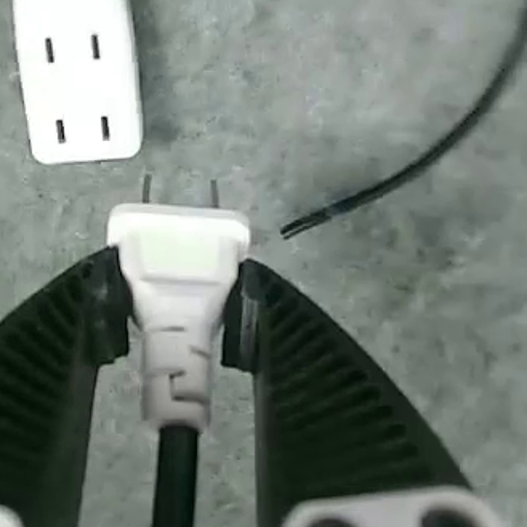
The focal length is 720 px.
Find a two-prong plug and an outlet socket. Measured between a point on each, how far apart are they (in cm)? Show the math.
Two-prong plug: pixel (175, 242), depth ≈ 12.6 cm
Outlet socket: pixel (77, 69), depth ≈ 18.8 cm
Difference in the image plane ≈ 4.8 cm
Depth difference = 18.8 − 12.6 = 6.2 cm
Straight-line distance = √(difference in the image plane² + depth difference²) = √(4.8² + 6.2²) = 7.8 cm
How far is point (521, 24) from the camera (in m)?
0.21
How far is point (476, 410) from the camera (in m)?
0.27
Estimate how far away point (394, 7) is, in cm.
20.6
